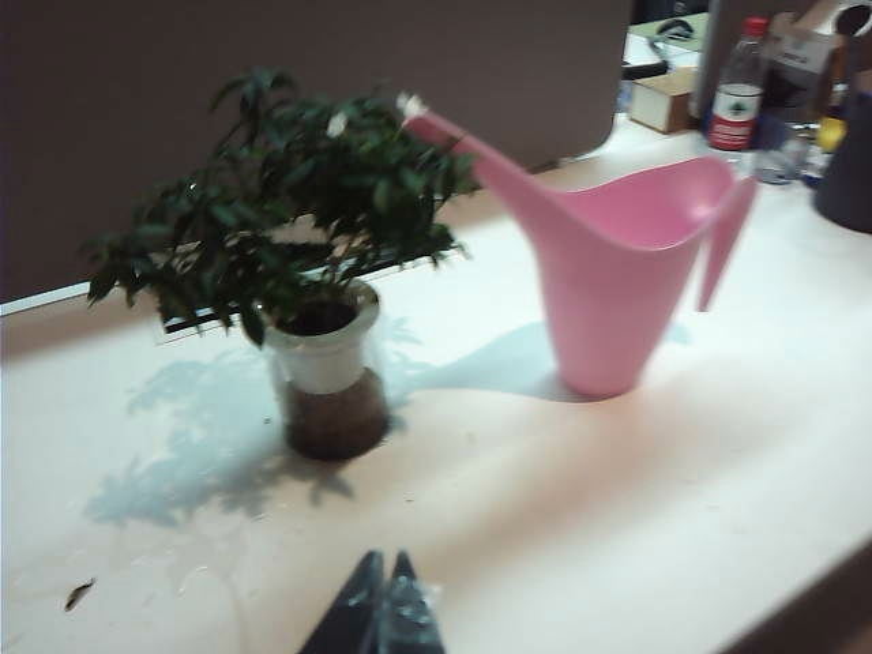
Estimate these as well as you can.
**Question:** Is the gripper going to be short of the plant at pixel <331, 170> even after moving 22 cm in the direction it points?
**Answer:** yes

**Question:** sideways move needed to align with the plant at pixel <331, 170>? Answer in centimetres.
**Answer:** 6.6 cm to the left

